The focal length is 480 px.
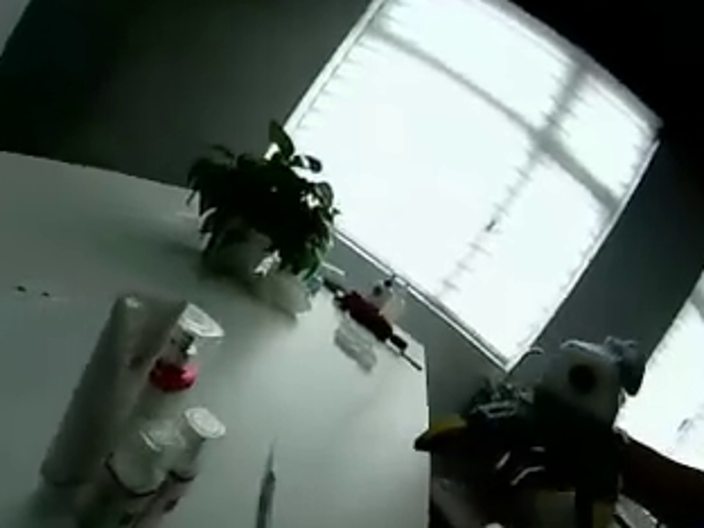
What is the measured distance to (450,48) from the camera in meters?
2.54

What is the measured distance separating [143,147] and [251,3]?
1.13 m

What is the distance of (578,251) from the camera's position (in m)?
2.46

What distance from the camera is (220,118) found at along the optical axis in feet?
8.58

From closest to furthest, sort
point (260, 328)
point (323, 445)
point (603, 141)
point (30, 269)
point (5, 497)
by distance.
point (5, 497) → point (30, 269) → point (323, 445) → point (260, 328) → point (603, 141)

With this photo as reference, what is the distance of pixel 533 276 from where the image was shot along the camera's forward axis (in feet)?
8.20

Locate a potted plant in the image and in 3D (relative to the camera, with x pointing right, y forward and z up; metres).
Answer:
(262, 210), at (-0.195, 1.054, 0.121)

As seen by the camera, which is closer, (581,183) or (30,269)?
(30,269)

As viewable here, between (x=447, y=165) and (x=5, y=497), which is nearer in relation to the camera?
(x=5, y=497)

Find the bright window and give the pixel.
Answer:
(504, 168)

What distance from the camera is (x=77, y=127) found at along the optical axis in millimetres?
2678

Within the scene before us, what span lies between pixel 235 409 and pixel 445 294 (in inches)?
82.97

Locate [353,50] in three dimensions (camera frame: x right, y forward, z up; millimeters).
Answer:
(68, 2617, 1258)

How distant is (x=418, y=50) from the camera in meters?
2.56

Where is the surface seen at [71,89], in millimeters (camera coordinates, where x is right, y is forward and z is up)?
(-1769, 2672, 1293)

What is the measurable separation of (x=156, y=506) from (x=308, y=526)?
22.9 cm

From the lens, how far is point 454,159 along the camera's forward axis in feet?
8.38

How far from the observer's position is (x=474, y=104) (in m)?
2.53

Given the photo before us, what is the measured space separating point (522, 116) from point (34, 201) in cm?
244.5
